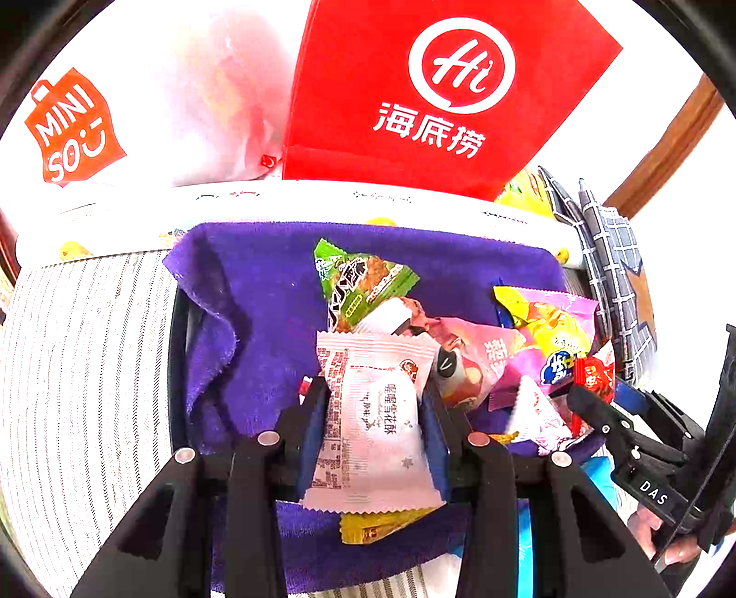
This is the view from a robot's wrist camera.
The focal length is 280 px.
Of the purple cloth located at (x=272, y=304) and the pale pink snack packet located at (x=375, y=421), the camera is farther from the purple cloth.
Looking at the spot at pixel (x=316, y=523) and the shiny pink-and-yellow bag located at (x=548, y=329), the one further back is the shiny pink-and-yellow bag located at (x=548, y=329).
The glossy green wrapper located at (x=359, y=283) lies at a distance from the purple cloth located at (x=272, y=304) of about 2.6 in.
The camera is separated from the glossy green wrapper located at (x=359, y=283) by 5.6 in.
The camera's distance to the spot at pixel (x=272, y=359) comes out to 6.3 in.
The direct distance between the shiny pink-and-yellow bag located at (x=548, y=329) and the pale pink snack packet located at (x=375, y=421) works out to 5.6 in.
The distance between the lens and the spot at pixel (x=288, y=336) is 6.7 in.
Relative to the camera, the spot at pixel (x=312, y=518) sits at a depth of 4.8 in.
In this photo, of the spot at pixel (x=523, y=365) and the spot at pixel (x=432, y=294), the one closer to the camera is the spot at pixel (x=523, y=365).
